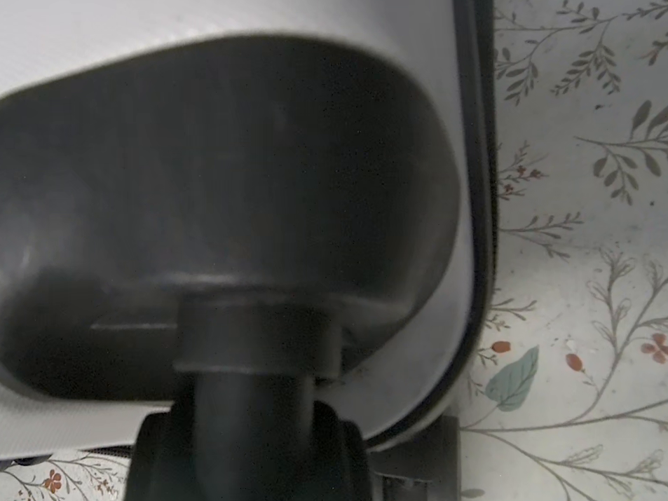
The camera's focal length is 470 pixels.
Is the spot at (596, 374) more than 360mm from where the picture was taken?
Nope

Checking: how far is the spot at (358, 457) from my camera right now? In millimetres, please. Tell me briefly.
The camera sees the spot at (358, 457) at a depth of 76mm.

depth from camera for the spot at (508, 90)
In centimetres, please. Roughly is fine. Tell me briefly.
Relative to the camera, the spot at (508, 90) sits at a depth of 28cm.

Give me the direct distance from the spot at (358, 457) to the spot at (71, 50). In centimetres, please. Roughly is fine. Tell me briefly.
The spot at (358, 457) and the spot at (71, 50) are 7cm apart.

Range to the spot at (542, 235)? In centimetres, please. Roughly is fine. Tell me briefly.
From where the picture was taken, the spot at (542, 235) is about 26cm away.

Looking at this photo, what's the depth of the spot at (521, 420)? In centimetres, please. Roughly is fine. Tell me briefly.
The distance from the camera to the spot at (521, 420) is 24cm.

